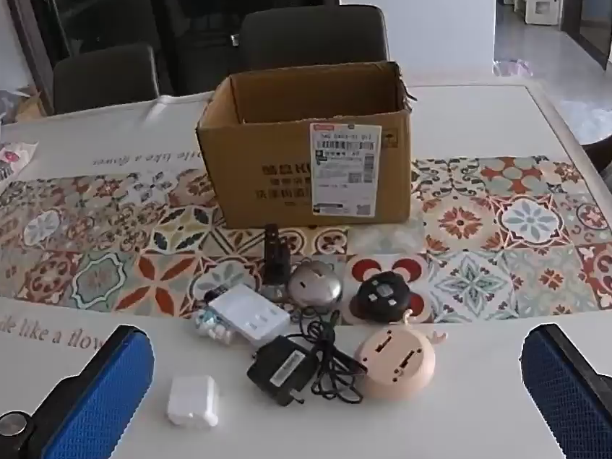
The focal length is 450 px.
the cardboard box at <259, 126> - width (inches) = 8.9
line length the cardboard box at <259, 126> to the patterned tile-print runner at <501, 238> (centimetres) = 30.3
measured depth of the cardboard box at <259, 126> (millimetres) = 453
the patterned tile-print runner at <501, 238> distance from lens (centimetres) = 50.1
